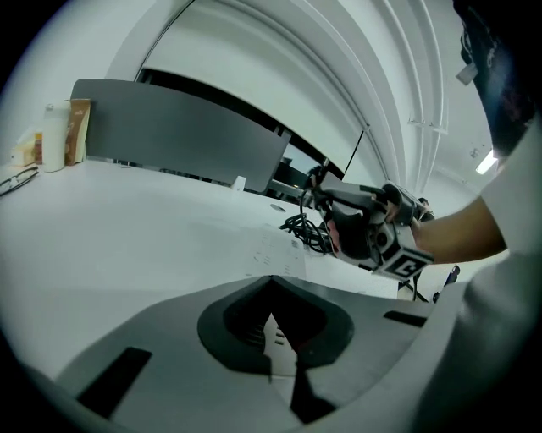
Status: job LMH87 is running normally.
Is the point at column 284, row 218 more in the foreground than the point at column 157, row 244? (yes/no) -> no
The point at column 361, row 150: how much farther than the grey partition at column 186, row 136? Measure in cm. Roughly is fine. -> 89
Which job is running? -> Job LMH87 is running.
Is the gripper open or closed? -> Slightly open
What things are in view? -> A white table with a grey partition, a pale bottle, a brown packet, glasses, black cables, and a person's arm with a handheld device.
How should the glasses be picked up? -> Gently, by the frame
